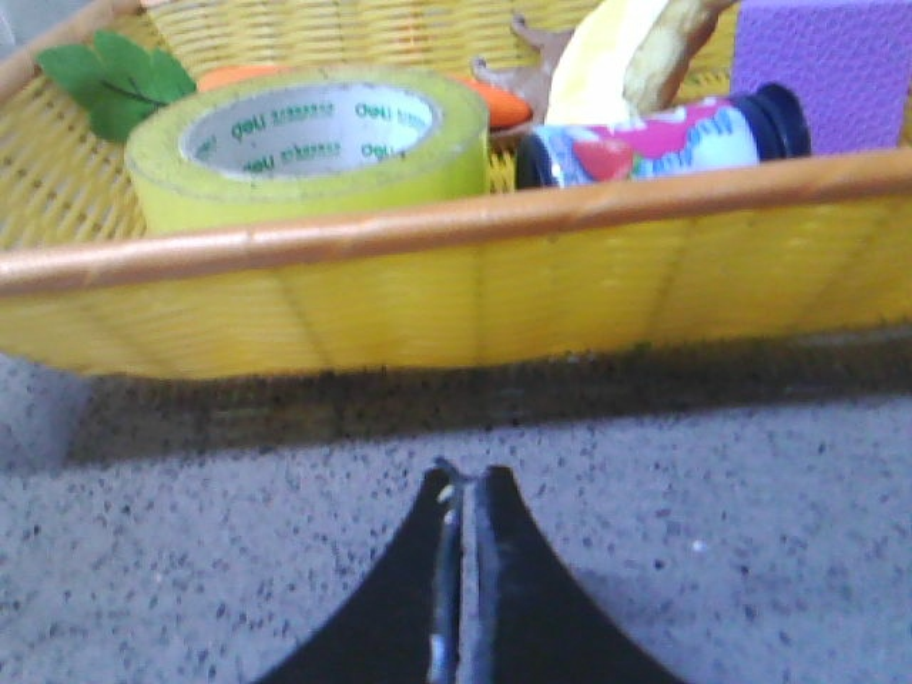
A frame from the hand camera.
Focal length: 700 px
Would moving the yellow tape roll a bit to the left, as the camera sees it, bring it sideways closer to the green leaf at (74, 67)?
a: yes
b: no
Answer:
a
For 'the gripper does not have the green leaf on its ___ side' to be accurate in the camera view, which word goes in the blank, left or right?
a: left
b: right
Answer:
b
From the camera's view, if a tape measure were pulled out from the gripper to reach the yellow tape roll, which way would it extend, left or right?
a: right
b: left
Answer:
b
